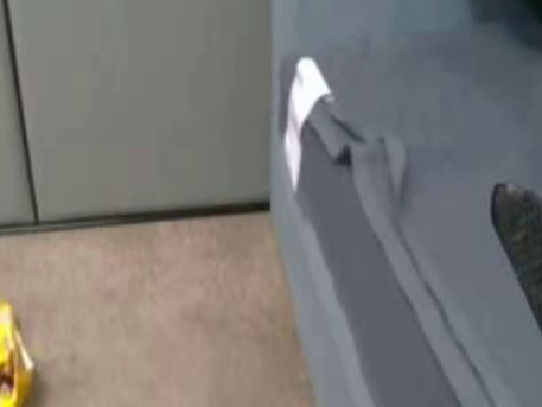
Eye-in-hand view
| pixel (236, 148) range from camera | 39.9 in |
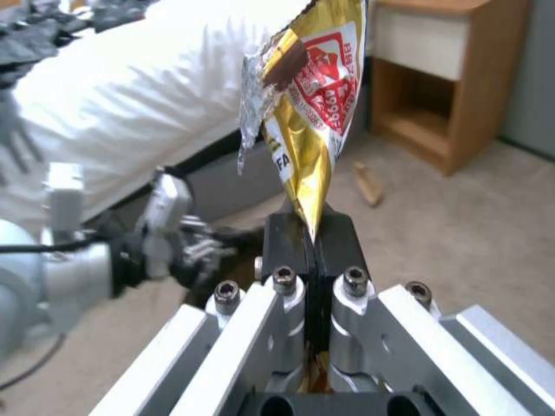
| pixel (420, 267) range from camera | 32.8 in |
